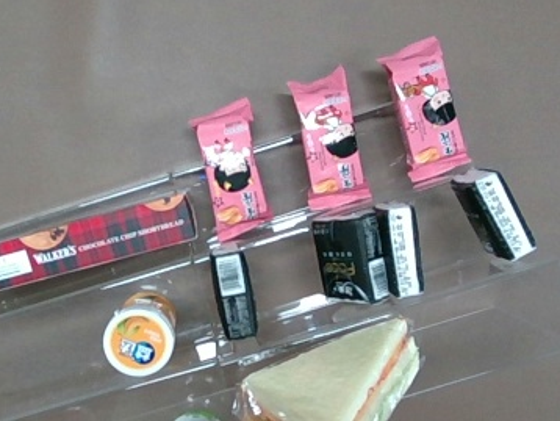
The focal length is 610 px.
Verify: the surface at 374,305 has smaller depth from the camera than the surface at 247,91. (yes/no)
yes
is the surface at 8,179 further away than 10 inches from cam
(yes/no)
yes
I'd like the distance from the camera to the surface at 75,404. In inches, please.
22.6
Give the depth of the surface at 538,235 relative to the camera. In inches, please.
26.0
Looking at this photo, what's the depth of the surface at 301,13, in inches?
24.7
What's the range from the camera to the surface at 470,94, in inches?
25.5
How far do you reckon the surface at 75,404 is from the surface at 301,13, in inches?
17.9
